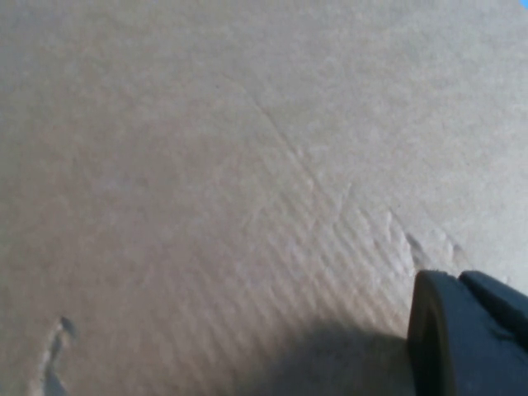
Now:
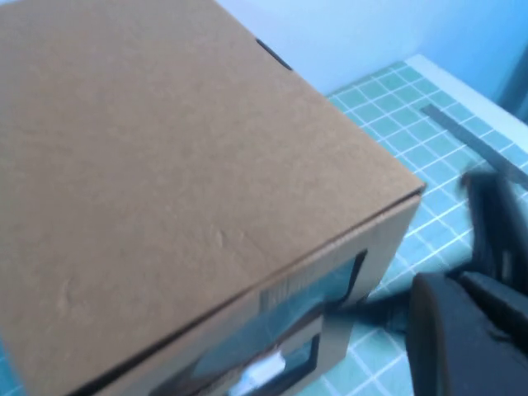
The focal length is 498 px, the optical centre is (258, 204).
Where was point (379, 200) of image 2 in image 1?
out of view
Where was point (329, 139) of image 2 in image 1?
out of view
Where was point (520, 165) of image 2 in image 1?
out of view
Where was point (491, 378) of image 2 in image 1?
on the gripper
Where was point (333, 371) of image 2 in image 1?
out of view
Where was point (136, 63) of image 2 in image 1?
out of view
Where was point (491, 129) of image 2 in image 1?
out of view
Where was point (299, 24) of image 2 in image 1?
out of view
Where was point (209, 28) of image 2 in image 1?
out of view
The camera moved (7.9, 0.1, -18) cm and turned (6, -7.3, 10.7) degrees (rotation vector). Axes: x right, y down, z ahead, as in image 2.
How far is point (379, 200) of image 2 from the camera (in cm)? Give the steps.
Same point in image 1: out of view, so can't triangulate
Estimated depth: about 32.0 cm
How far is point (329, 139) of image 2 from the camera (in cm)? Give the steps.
Same point in image 1: out of view, so can't triangulate
Estimated depth: about 35.0 cm
